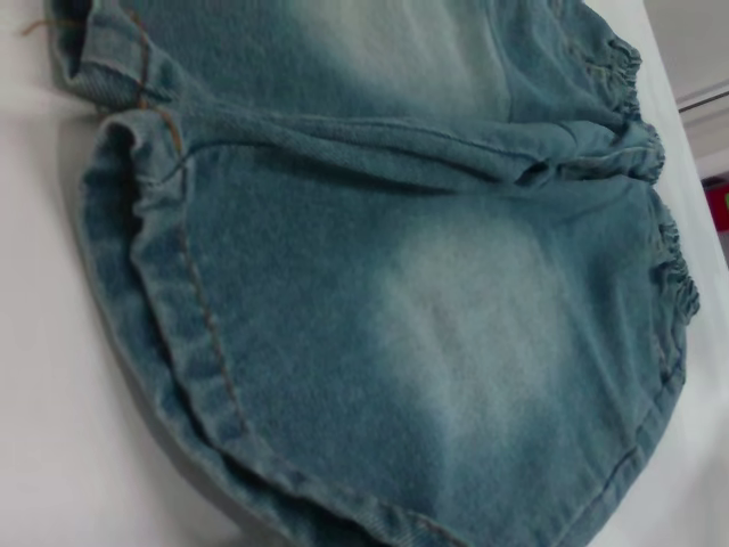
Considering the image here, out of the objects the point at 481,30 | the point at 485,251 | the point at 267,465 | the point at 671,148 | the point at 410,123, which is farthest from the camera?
the point at 671,148

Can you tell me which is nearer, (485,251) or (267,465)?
(267,465)

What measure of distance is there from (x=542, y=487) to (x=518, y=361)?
5.3cm

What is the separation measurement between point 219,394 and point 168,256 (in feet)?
0.121

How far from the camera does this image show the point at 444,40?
340mm

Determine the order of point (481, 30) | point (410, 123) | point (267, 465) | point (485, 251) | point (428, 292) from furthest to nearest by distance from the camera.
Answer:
point (481, 30)
point (485, 251)
point (428, 292)
point (410, 123)
point (267, 465)

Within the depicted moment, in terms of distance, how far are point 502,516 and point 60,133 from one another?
203 mm

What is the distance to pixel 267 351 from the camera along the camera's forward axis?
0.193 m

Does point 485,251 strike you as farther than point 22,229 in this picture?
Yes

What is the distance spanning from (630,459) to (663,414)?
0.084 metres

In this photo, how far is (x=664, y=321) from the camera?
1.565 ft

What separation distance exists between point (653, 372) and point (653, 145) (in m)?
0.166

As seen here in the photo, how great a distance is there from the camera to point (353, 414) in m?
0.214

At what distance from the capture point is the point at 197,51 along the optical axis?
0.208 metres

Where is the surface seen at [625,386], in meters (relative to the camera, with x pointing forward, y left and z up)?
(0.387, -0.149, -0.061)

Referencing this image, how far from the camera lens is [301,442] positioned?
194 millimetres

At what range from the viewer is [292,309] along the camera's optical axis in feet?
0.672

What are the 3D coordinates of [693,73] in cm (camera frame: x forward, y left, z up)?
(118.9, -57.0, 34.5)

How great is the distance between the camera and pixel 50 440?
0.478 ft

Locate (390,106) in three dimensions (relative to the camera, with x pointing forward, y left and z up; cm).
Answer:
(28.6, -1.4, 7.0)

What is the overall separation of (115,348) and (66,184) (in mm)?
40

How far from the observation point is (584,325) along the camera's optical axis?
37.0 centimetres

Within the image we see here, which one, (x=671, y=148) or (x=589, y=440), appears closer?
(x=589, y=440)
